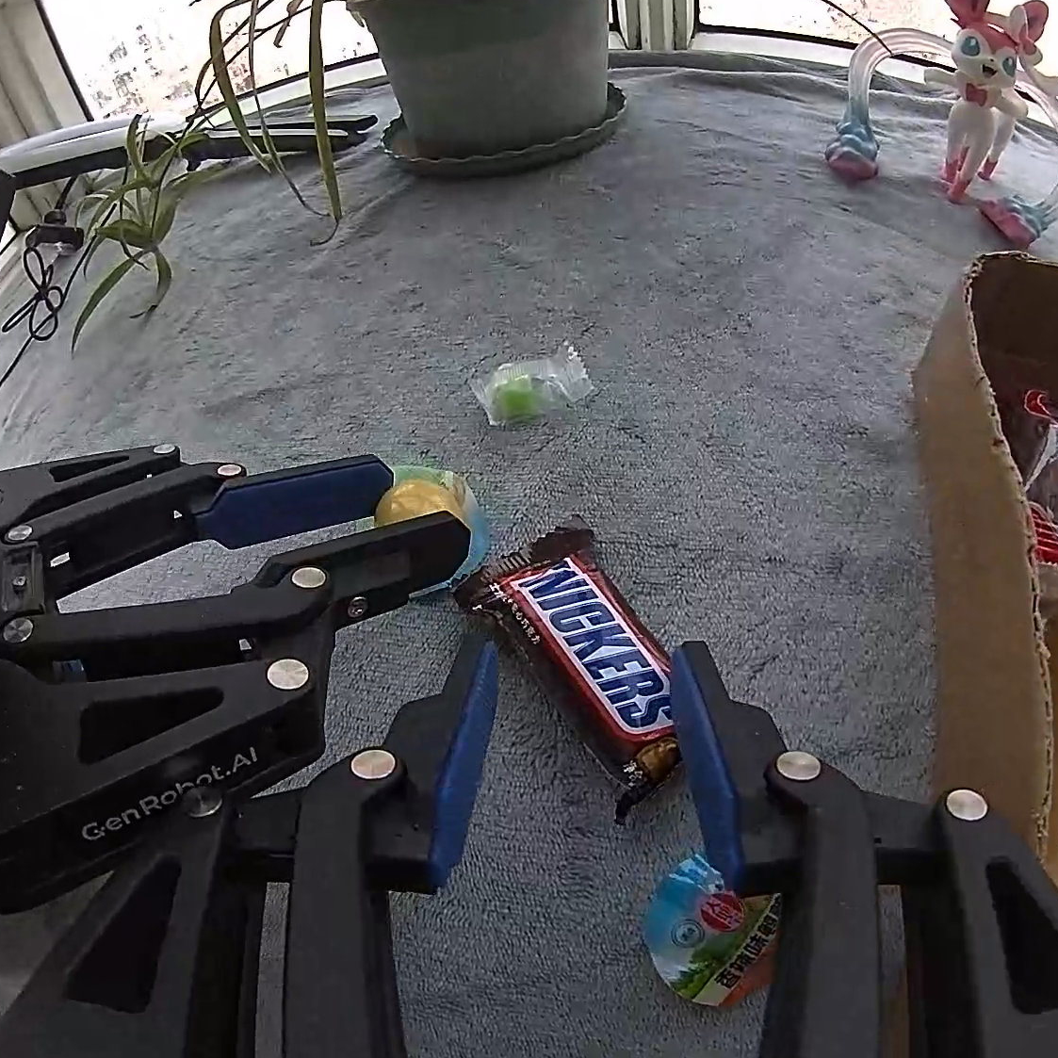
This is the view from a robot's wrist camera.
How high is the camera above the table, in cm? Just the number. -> 14.8
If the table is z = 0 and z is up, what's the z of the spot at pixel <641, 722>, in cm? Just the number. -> 2.0
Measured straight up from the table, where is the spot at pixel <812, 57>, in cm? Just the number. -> 1.5
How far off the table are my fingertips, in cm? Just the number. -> 1.8
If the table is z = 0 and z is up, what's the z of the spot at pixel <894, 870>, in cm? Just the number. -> 6.5
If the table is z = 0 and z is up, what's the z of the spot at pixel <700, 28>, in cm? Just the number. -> 2.6
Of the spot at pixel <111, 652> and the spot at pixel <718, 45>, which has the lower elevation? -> spot at pixel <718, 45>
